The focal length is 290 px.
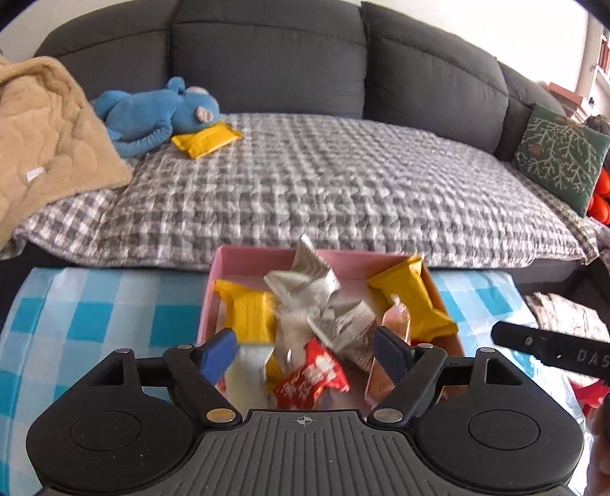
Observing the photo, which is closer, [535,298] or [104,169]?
[104,169]

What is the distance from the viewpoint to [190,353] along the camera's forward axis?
96 millimetres

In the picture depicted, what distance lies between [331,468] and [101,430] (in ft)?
0.17

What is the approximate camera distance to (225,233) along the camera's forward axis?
13.54 inches

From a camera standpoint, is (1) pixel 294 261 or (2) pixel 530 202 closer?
(1) pixel 294 261

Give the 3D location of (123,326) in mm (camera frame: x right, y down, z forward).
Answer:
(-202, 69, 264)

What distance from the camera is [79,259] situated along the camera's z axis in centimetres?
29.6

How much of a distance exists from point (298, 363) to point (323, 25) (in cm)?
86.4

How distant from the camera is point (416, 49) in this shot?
65.2 cm

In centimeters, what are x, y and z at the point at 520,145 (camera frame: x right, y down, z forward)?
(83.9, -46.3, 80.7)

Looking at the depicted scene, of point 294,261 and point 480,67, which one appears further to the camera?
point 480,67

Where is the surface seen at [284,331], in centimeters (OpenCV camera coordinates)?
(-1.8, 5.9, 24.5)

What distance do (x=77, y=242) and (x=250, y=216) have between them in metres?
0.26

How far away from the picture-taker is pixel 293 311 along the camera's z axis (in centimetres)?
26.0

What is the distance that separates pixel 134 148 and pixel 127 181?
0.11m

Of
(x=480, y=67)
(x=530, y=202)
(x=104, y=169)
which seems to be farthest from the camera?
(x=480, y=67)

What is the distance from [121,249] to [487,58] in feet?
4.21

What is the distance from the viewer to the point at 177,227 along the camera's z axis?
33.3 cm

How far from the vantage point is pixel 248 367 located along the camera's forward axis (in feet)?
0.68

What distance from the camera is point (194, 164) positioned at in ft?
1.36

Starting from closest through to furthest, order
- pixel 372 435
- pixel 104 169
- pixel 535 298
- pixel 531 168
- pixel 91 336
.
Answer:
pixel 372 435
pixel 91 336
pixel 104 169
pixel 535 298
pixel 531 168

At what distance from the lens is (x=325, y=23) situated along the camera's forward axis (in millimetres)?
610

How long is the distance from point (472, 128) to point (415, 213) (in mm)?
698
